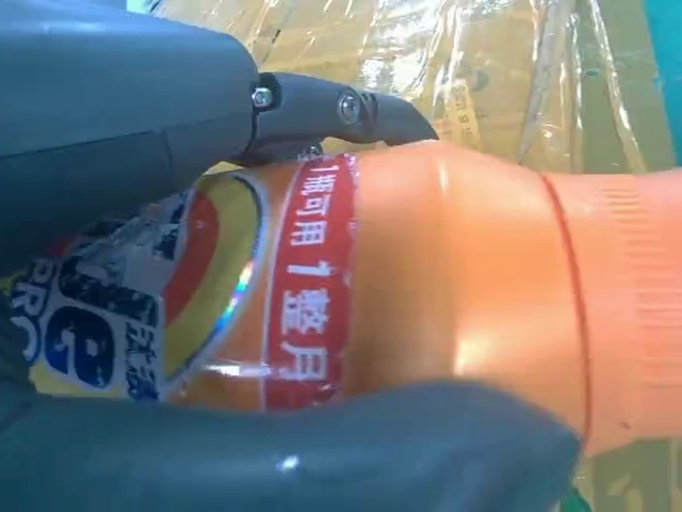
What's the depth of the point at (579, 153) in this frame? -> 0.153 m
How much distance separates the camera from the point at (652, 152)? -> 0.146 m
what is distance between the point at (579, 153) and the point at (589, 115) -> 0.017 m
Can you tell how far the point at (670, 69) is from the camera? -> 0.162 m
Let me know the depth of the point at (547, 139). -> 0.159 m
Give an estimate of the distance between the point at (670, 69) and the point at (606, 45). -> 0.024 m
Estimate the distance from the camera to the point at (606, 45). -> 0.175 m
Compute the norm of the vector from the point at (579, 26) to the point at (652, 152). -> 0.069 m
